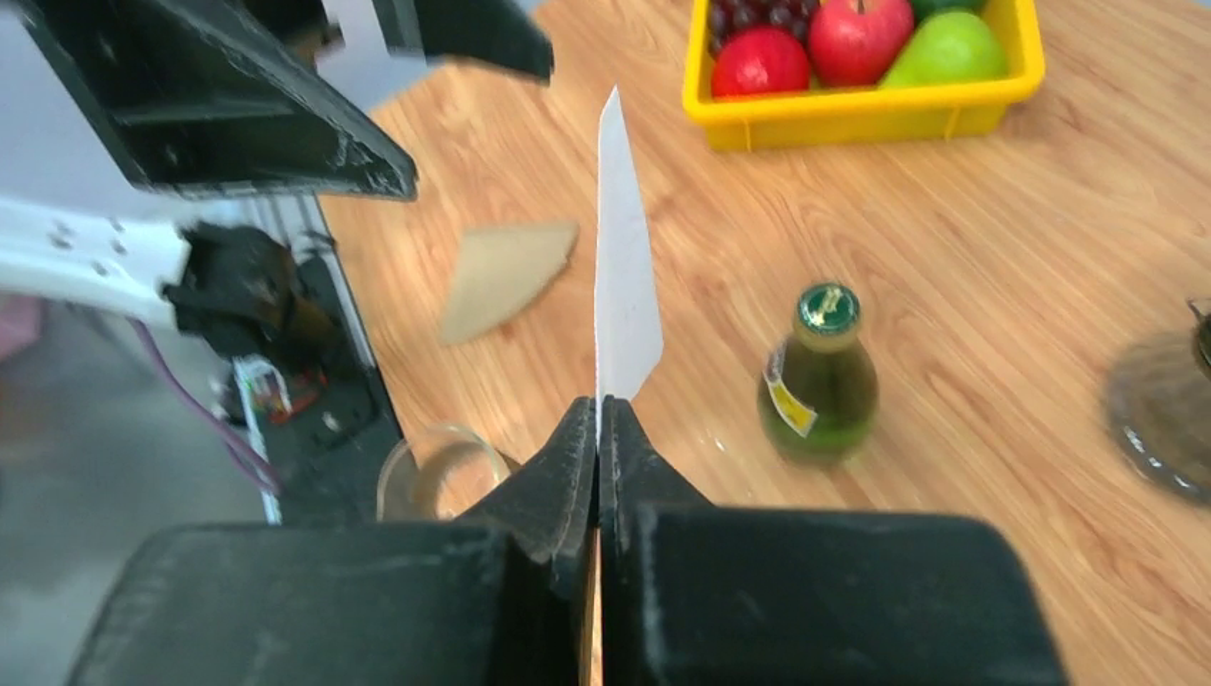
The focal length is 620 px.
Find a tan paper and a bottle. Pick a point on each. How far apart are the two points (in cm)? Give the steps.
Tan paper: pixel (510, 256), depth ~ 54.3 cm
Bottle: pixel (817, 389), depth ~ 29.7 cm
Offset across the image ~ 20.9 cm
Depth offset = 54.3 - 29.7 = 24.6 cm
Straight-line distance = sqrt(offset across the image**2 + depth offset**2) = sqrt(20.9**2 + 24.6**2) = 32.3 cm
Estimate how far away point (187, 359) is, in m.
0.598
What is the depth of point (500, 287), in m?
0.532
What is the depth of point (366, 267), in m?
0.588
